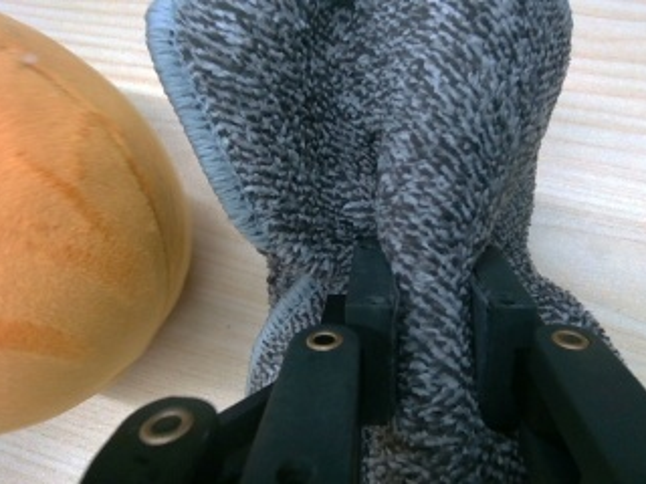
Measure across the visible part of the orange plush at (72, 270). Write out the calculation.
Physical size: about 10.3 cm
Endpoints: (72, 55), (72, 406)
Size in the image = 406 - 55 = 351 px
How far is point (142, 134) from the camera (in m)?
0.134
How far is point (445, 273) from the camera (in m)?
0.081
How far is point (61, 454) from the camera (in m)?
0.150
